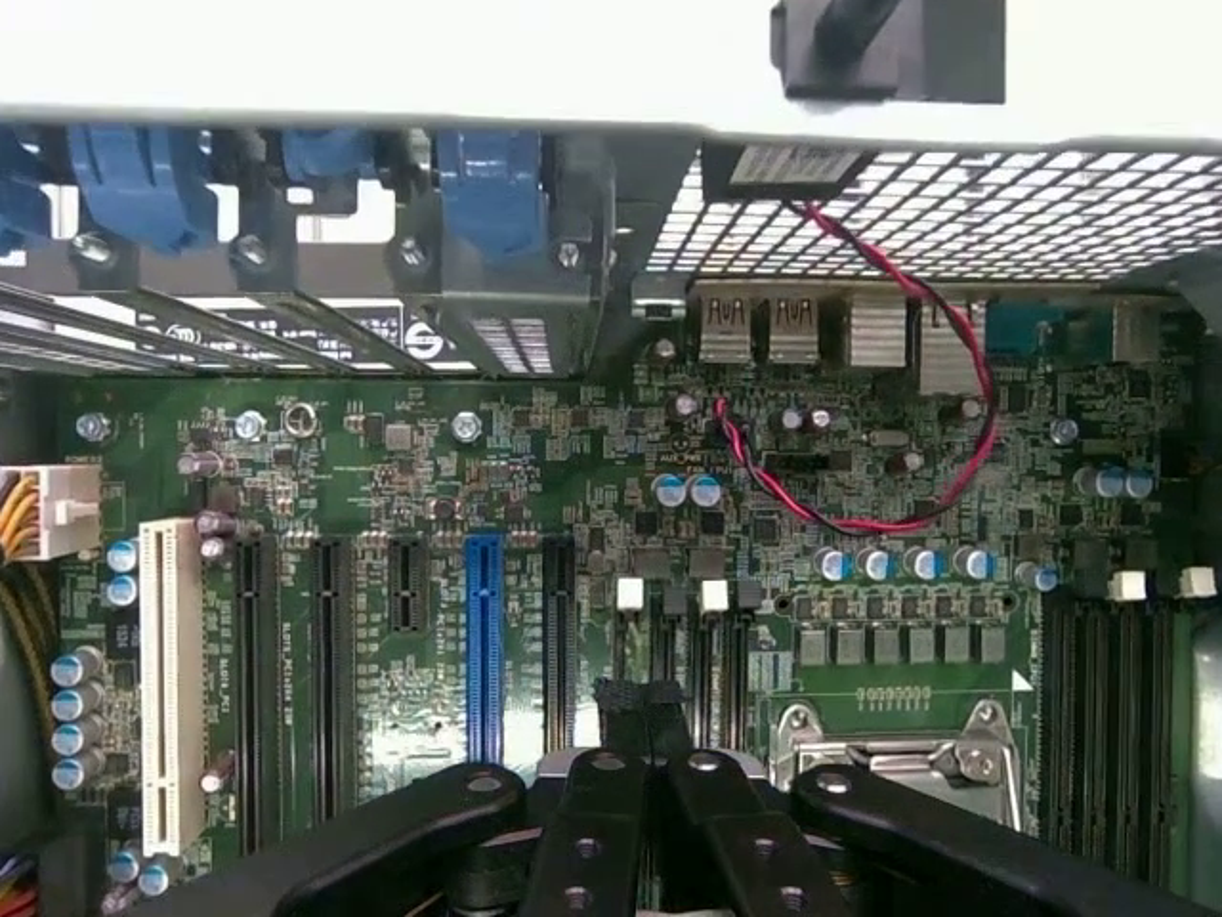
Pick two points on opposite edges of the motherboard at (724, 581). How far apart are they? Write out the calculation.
Real size ≈ 32.1 cm
Opposite edges: (61, 616), (1191, 558)
Size in pixels = √((1191 - 61)² + (616 - 558)²) = 1131 px
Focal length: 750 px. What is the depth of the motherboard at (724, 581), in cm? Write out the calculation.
Distance from the camera = focal length × real size / size in pixels = 750 × 32.1 / 1131 = 21.3 cm
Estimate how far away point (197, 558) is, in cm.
20.0
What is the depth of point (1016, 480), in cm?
21.6
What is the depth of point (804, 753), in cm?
21.0
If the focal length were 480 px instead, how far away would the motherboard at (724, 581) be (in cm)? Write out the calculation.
Distance from the camera = focal length × real size / size in pixels = 480 × 32.1 / 1131 = 13.6 cm
